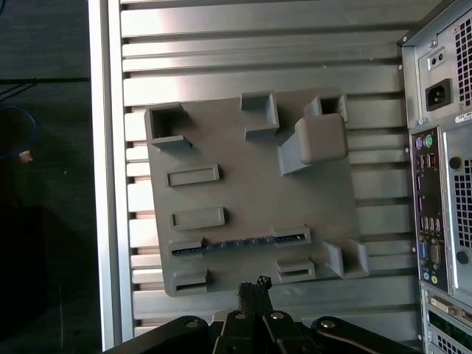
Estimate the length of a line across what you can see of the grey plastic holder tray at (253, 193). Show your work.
Real span: about 21.4 cm
Edge pixels: (155, 202), (350, 179)
Apparent span = sqrt((350 - 155)^2 + (202 - 179)^2) = 196 px
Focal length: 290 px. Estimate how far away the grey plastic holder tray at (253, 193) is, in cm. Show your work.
Distance = focal length * real span / apparent span = 290 * 21.4 / 196 = 31.7 cm
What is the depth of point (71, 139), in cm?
116.9
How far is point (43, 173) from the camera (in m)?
1.165
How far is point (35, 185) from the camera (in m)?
1.163
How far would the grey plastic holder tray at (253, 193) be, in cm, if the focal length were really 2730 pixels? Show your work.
Distance = focal length * real span / apparent span = 2730 * 21.4 / 196 = 298.1 cm
